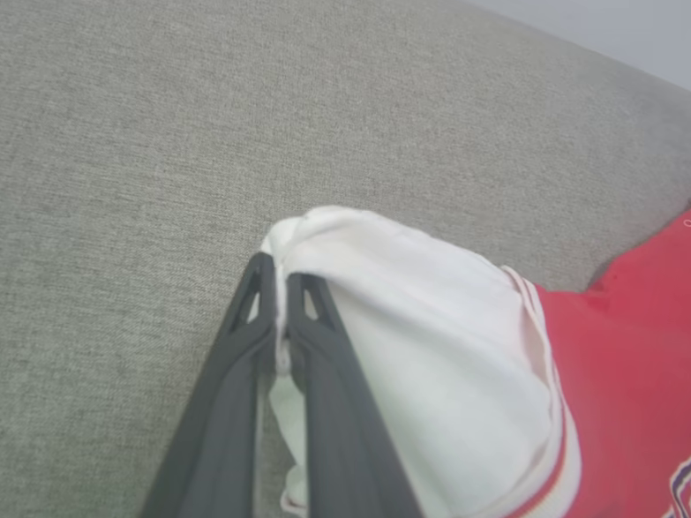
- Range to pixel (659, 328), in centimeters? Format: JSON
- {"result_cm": 24.1}
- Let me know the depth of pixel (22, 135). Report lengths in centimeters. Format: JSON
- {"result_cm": 16.9}
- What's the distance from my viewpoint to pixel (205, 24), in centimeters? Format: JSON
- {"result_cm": 24.3}
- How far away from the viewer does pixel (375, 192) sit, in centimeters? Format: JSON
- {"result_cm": 22.5}
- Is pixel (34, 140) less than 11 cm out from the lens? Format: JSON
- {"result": false}
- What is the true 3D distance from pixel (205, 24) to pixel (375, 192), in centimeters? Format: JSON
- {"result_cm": 14.6}
